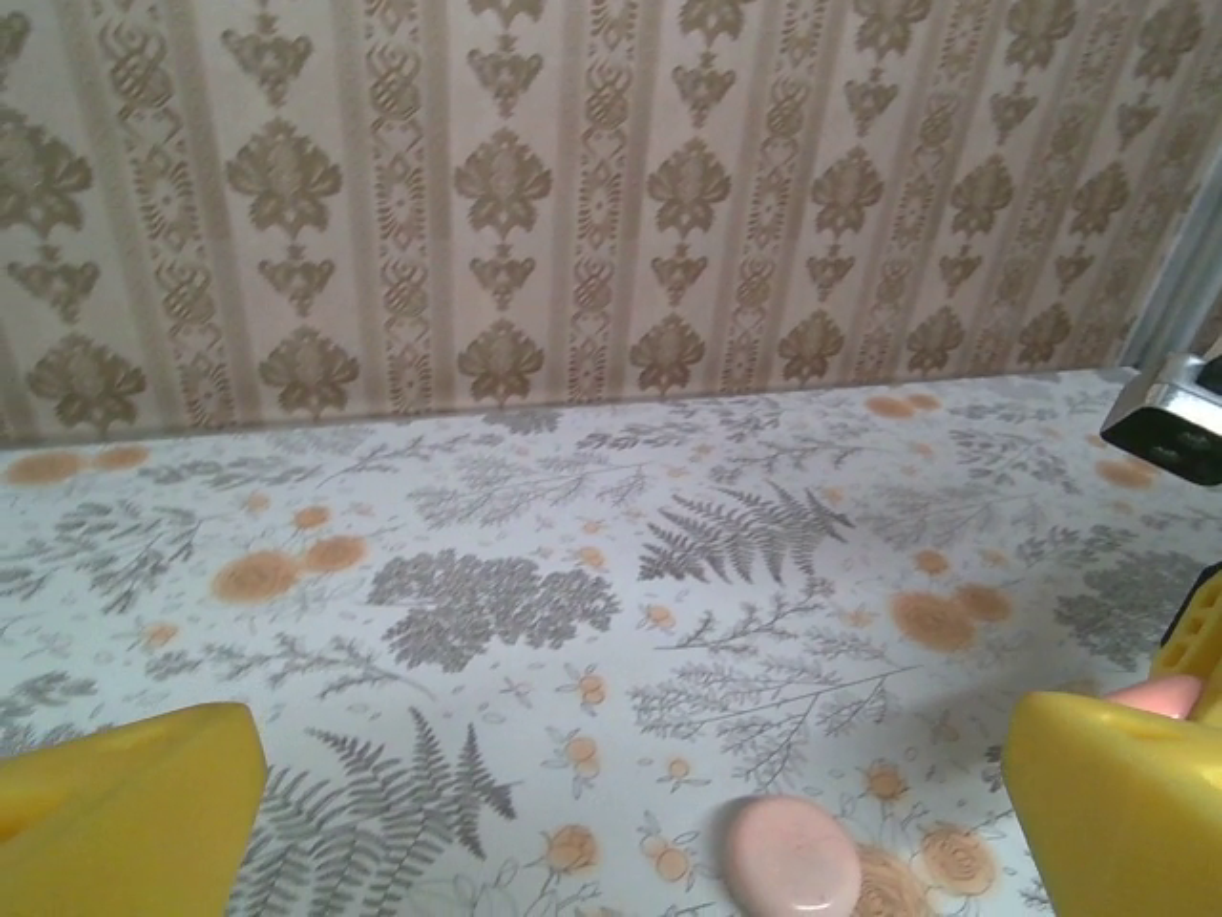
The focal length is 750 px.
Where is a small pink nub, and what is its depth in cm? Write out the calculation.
Location: (791, 860)
Edges: (724, 856), (858, 856)
Size in pixels = 858 - 724 = 134 px
Real size ≈ 4.9 cm
Depth = focal length * real size / size in pixels = 750 * 4.9 / 134 = 27.4 cm
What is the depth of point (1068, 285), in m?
0.742
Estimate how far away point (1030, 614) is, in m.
0.426
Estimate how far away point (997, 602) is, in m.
0.432
